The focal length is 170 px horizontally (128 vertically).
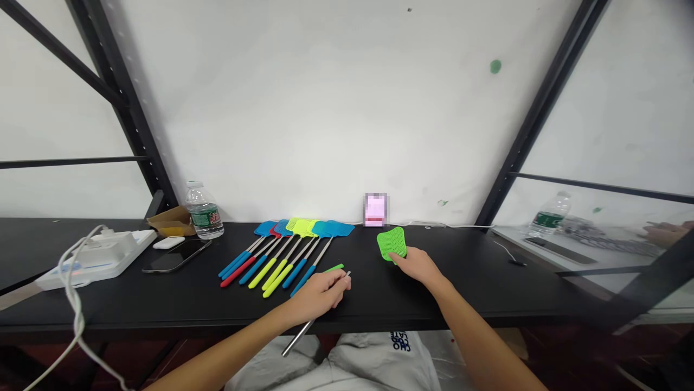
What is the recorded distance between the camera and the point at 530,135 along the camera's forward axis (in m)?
0.533

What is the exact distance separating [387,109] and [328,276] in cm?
60.2

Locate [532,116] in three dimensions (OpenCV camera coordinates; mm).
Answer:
(535, -310, 507)

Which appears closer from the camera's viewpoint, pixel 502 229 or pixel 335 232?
pixel 335 232

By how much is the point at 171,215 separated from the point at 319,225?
1.470 ft

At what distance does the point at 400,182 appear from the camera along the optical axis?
64.0 centimetres

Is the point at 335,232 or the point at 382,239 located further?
the point at 335,232

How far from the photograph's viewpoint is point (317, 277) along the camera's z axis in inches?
11.96

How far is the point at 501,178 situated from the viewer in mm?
618

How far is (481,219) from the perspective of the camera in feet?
2.288

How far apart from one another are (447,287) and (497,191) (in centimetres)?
54.5

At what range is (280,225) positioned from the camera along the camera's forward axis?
1.972 ft

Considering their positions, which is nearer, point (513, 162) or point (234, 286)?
point (234, 286)

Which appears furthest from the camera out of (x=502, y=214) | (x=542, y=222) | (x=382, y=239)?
(x=502, y=214)

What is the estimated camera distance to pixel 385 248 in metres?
0.463

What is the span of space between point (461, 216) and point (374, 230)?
367 mm

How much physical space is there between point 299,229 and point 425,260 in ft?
1.280

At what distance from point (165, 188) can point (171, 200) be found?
2.17 inches

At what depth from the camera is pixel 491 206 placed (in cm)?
66.3

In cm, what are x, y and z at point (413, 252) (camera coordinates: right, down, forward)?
(14.7, 17.4, 40.3)

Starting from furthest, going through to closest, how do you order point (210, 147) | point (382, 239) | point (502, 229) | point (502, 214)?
point (502, 214)
point (502, 229)
point (210, 147)
point (382, 239)

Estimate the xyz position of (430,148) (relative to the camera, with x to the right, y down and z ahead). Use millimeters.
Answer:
(273, -215, 586)

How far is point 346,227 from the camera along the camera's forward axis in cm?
62.5
